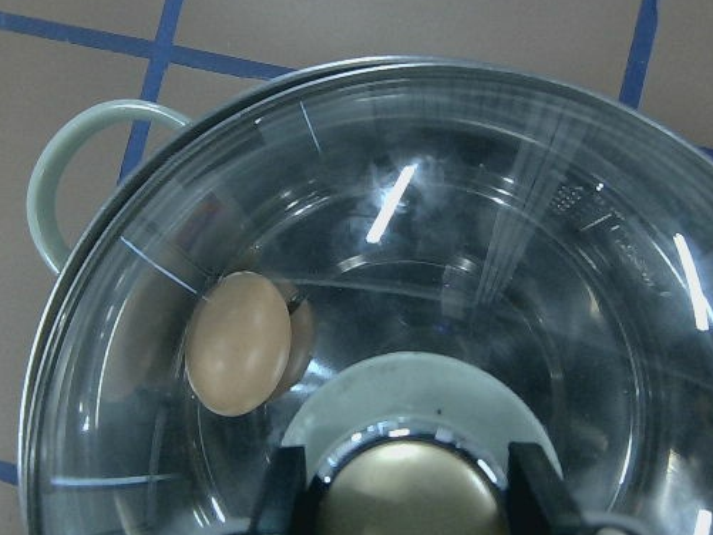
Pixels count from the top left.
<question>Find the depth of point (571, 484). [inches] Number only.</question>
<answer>10.6</answer>
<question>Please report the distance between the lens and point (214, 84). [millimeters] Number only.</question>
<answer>351</answer>
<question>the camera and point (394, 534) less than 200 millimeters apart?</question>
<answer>Yes</answer>
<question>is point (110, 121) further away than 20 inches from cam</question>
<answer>No</answer>
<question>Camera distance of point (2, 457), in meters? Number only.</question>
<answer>0.355</answer>
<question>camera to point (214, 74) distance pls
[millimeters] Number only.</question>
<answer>351</answer>
